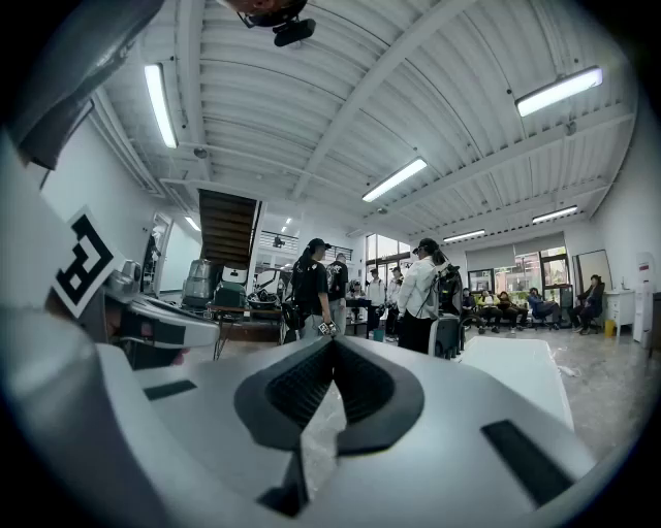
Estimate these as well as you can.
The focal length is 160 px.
which farther the spot at 309,315 or the spot at 338,164 = spot at 338,164
more distant of the spot at 435,204 / the spot at 311,150 = spot at 435,204
true distance the spot at 338,164 to the spot at 355,178 (centimetres) = 45
